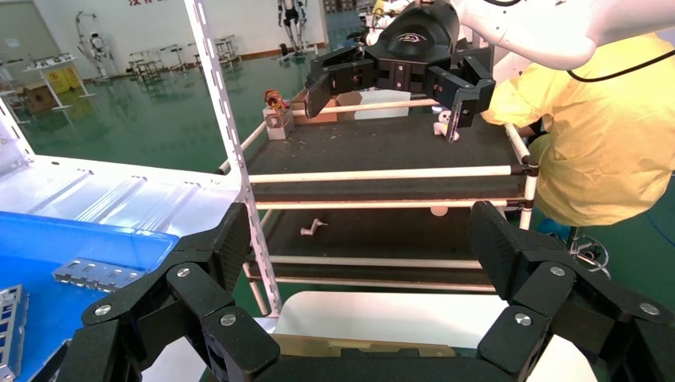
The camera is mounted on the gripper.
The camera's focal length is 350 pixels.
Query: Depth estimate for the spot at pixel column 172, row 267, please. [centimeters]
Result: The camera is 11.0cm from the spot at pixel column 172, row 267.
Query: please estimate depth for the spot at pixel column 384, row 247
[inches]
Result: The spot at pixel column 384, row 247 sits about 59.8in away.
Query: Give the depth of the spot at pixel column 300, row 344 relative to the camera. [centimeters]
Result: I'd estimate 66.2cm.
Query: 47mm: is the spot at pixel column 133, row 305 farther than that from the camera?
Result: Yep
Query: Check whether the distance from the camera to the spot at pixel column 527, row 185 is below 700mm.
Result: Nope
